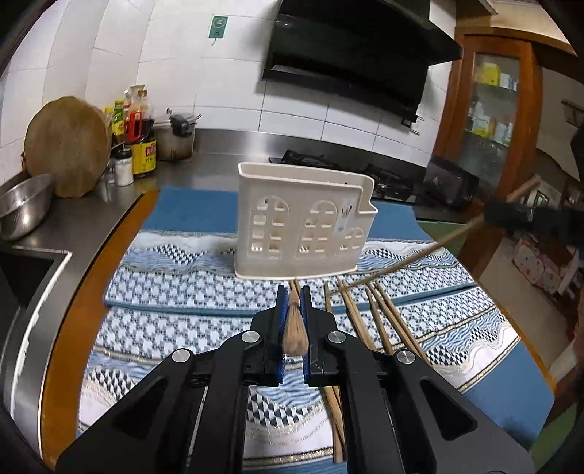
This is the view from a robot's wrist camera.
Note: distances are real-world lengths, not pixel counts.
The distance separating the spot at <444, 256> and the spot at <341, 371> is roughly 52.2 centimetres.
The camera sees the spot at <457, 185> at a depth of 90.8 centimetres.
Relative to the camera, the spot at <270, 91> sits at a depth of 90.1 centimetres.
